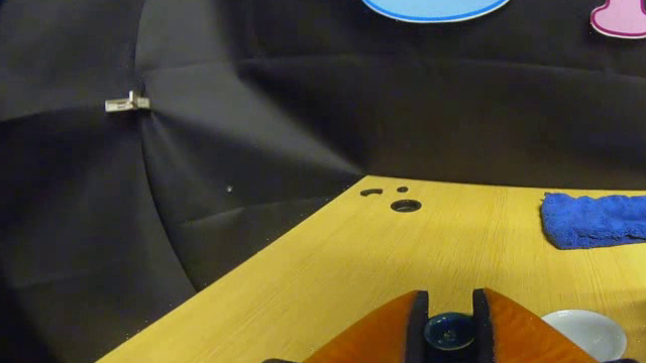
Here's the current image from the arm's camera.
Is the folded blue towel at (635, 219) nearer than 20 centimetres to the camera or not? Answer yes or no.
No.

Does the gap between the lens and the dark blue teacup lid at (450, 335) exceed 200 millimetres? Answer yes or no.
No.

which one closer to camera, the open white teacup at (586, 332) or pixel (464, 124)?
The open white teacup at (586, 332), by the look of it.

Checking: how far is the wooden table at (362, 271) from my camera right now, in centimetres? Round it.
41 centimetres or so.

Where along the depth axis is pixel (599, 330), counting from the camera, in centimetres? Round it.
Around 16 centimetres.

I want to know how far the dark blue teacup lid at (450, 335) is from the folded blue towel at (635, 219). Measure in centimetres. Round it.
46 centimetres or so.

